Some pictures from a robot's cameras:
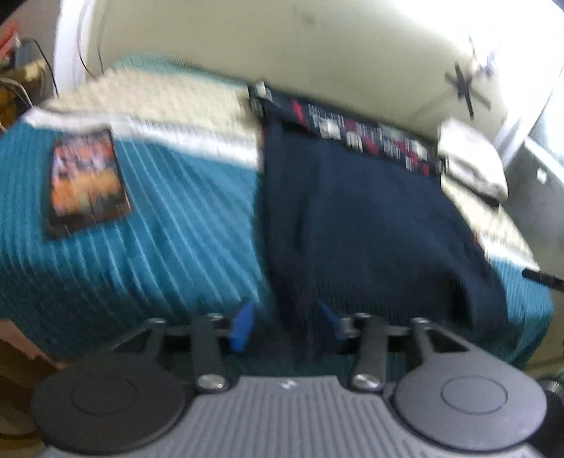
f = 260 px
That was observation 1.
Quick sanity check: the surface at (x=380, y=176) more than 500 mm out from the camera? no
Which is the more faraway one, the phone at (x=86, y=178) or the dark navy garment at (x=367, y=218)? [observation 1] dark navy garment
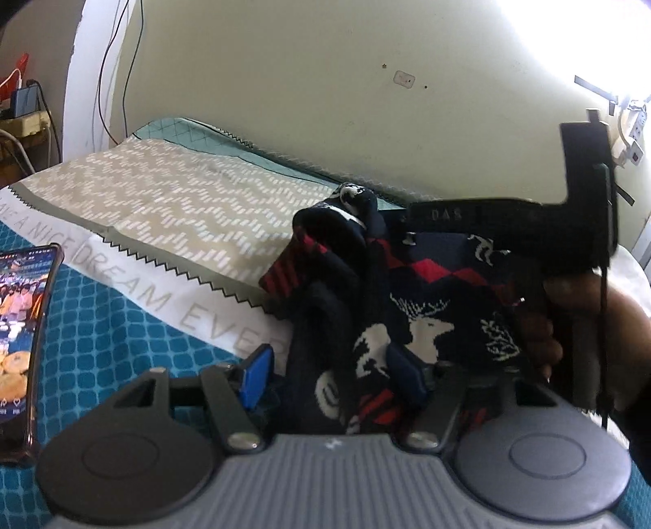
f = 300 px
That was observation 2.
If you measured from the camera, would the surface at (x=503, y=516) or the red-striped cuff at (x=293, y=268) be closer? surface at (x=503, y=516)
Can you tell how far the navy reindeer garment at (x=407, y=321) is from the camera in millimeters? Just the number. 176
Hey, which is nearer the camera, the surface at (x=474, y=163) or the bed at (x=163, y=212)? bed at (x=163, y=212)
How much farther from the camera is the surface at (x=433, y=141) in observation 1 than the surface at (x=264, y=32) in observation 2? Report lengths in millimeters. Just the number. 292
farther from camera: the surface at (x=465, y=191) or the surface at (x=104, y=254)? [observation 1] surface at (x=465, y=191)
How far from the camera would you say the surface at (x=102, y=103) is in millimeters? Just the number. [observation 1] 299
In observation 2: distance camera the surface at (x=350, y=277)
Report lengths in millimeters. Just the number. 175
